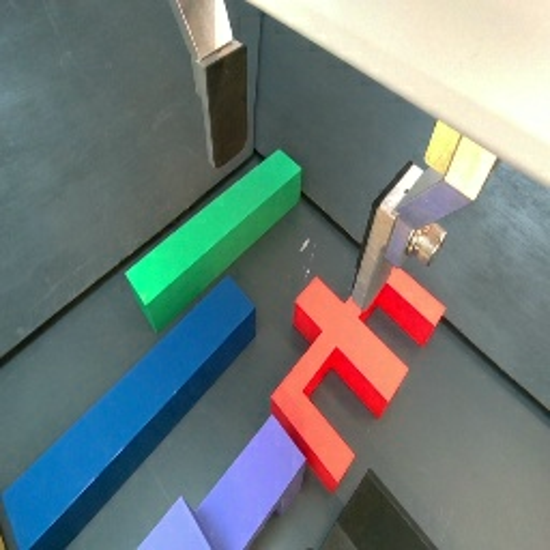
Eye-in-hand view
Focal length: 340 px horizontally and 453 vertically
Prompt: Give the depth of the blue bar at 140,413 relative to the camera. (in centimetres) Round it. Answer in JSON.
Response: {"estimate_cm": 25}

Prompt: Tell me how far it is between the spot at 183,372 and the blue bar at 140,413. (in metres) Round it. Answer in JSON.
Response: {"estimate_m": 0.04}

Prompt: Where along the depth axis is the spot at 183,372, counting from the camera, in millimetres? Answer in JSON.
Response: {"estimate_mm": 263}

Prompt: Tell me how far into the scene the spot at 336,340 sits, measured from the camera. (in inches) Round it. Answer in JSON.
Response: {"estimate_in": 11}

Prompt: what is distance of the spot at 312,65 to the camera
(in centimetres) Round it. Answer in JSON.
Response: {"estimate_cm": 37}

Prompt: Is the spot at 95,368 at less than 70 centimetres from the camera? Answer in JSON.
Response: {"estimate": true}

